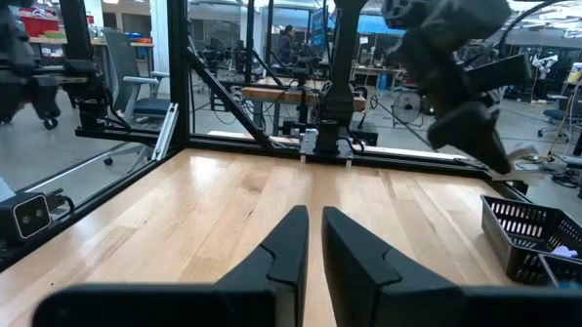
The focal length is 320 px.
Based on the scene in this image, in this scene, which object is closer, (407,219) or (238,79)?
(407,219)

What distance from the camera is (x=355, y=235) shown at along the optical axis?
8.1 cm

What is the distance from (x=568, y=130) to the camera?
409.1 cm

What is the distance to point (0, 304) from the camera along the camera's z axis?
292 mm

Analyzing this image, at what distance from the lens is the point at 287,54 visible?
2.73 meters

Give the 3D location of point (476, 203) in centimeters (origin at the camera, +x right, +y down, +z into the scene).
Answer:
(35.3, 7.6, 60.3)

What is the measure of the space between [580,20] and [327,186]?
202.73 inches

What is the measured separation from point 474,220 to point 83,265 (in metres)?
0.58

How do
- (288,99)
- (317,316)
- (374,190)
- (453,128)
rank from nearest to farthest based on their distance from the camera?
1. (317,316)
2. (453,128)
3. (374,190)
4. (288,99)

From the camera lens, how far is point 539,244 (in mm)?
470

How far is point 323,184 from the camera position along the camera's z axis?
0.64 m

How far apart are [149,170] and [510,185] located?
744 millimetres

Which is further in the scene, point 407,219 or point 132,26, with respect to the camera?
point 132,26

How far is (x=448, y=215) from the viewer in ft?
1.79

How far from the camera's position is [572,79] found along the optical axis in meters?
3.66

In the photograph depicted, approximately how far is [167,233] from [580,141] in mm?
4785

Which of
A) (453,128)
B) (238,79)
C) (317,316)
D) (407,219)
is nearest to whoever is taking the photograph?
(317,316)

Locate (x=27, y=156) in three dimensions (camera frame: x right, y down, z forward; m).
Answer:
(-2.277, -0.059, 2.688)

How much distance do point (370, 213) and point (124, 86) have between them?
2389mm

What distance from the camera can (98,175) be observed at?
2.48m

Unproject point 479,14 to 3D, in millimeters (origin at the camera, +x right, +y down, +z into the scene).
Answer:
(198, -156, 332)

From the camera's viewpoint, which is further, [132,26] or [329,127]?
[132,26]

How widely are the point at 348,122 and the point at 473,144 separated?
1.240 ft
